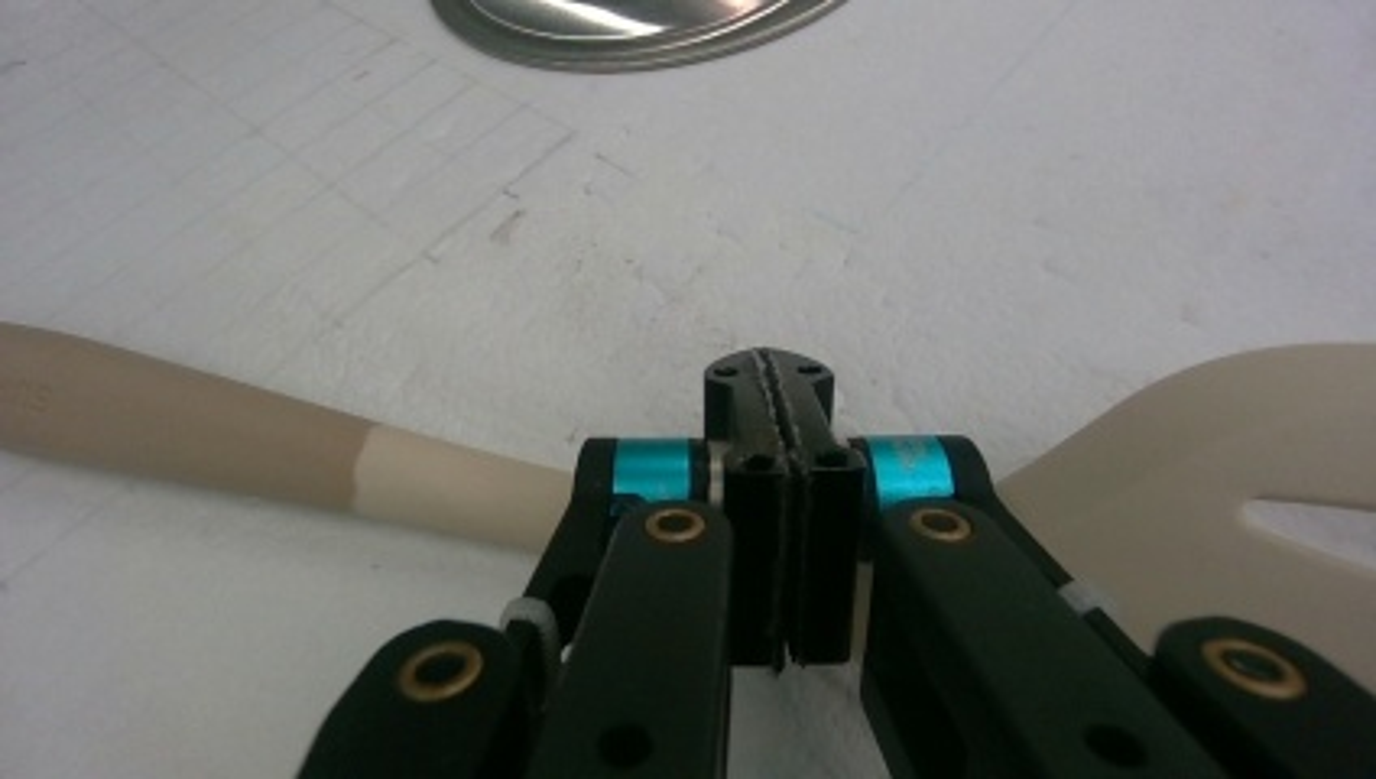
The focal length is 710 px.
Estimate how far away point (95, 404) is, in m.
0.13
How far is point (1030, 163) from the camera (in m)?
0.15
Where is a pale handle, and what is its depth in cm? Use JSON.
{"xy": [111, 410], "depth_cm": 12.6}
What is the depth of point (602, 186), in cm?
16.1
